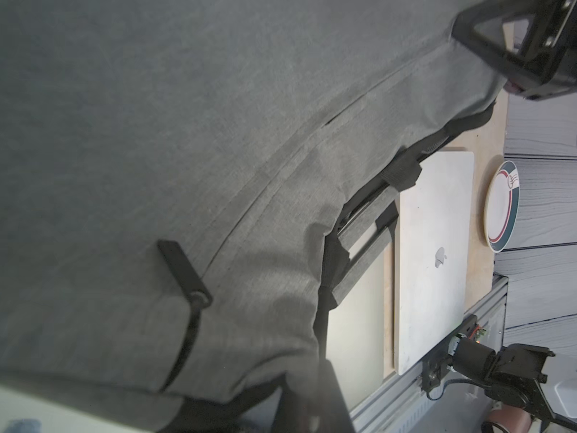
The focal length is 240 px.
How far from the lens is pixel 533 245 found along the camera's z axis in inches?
21.56

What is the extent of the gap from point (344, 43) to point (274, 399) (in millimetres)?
189

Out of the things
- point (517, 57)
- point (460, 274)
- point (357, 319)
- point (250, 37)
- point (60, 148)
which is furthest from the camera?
point (460, 274)

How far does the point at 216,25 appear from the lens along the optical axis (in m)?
0.115

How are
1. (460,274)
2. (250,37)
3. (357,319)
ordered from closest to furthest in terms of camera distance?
(250,37) → (357,319) → (460,274)

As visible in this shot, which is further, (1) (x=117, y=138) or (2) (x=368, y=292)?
(2) (x=368, y=292)

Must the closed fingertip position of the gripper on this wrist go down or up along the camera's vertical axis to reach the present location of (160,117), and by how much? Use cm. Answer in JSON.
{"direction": "up", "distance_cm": 9.3}

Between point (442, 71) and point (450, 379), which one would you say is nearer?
point (442, 71)

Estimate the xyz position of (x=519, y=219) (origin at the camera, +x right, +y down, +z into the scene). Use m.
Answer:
(0.558, 0.008, 0.555)

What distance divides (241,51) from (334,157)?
0.081m

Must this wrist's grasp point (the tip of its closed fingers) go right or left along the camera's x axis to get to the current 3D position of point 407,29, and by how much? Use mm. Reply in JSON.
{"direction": "right", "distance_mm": 82}

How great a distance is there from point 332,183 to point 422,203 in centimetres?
24.7

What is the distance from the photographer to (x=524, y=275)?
0.568 metres

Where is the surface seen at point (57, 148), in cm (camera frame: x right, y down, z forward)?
(-8.3, -2.3, 9.3)

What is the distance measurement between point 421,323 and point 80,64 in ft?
1.509

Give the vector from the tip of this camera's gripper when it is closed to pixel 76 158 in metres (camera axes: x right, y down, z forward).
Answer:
(-0.084, -0.073, 0.001)

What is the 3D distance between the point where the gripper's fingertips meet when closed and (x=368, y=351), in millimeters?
261

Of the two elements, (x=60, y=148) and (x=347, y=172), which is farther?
(x=347, y=172)

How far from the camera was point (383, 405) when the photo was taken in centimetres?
34.9

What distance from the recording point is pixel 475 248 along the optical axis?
480mm

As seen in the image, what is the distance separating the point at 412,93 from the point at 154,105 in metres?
0.188

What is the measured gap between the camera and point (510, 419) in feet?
1.862

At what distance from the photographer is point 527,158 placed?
20.74 inches

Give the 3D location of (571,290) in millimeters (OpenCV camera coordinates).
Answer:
(657, 160, 520)

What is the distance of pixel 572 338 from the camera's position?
0.540m

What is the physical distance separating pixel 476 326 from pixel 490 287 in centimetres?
11.2

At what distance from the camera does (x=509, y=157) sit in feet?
1.775
